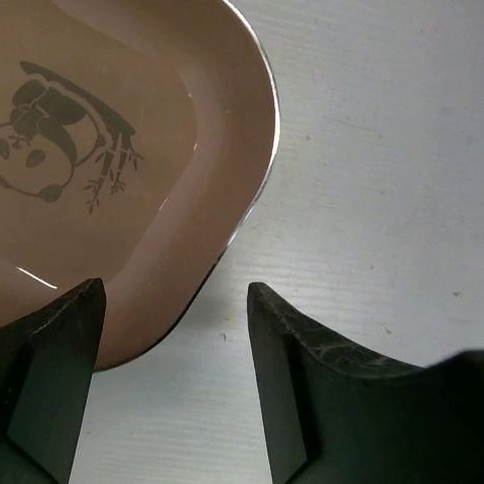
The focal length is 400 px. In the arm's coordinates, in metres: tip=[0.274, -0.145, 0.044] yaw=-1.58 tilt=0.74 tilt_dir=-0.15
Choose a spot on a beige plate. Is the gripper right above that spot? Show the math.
Beige plate: at (65, 141)
Going straight down, the gripper lands at: (173, 290)
Offset right in the picture ≈ -0.042 m
Offset up in the picture ≈ 0.057 m
Picture right, in the arm's axes = (cos(yaw), sin(yaw)) = (cos(-1.58), sin(-1.58)) = (-0.009, -1.000)
Picture up, in the arm's axes = (-sin(yaw), cos(yaw)) = (1.000, -0.009)
Move = offset right · picture right + offset up · picture up = -0.042 · (-0.009, -1.000) + 0.057 · (1.000, -0.009) = (0.057, 0.041) m
Target = tip + move = (0.274, -0.145) + (0.057, 0.041) = (0.331, -0.104) m
Distance to move = √(0.057² + 0.041²) = 0.070 m
Lined up (within 0.02 m)? 0.070 ≥ 0.02, so no
